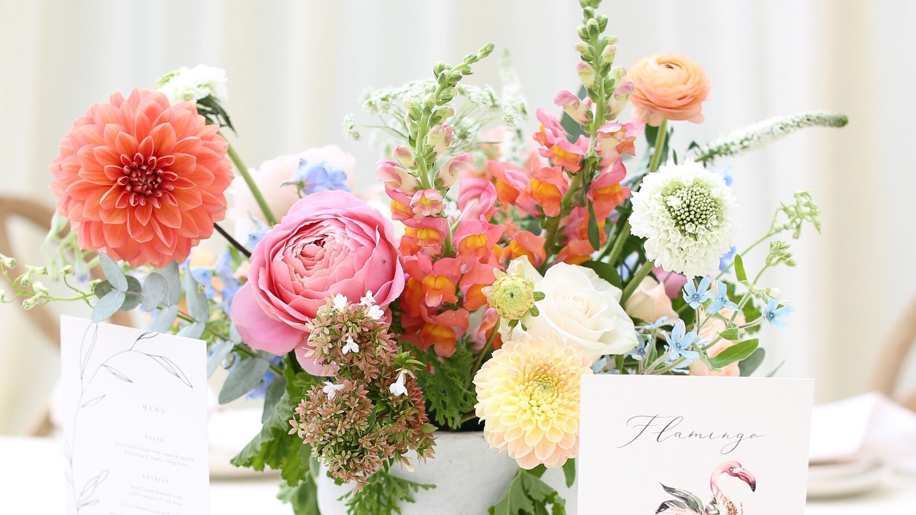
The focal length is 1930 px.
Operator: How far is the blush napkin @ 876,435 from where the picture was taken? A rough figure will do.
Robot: 1.67 m.
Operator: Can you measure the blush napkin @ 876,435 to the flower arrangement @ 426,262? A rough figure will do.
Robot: 0.70 m.
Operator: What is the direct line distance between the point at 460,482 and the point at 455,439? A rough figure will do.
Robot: 0.03 m.
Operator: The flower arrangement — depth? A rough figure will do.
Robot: 1.08 m.
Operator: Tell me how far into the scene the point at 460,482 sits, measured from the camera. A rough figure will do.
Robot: 1.14 m.
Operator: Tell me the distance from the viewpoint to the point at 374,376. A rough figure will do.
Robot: 1.04 m.
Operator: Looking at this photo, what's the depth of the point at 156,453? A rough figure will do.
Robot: 1.14 m.
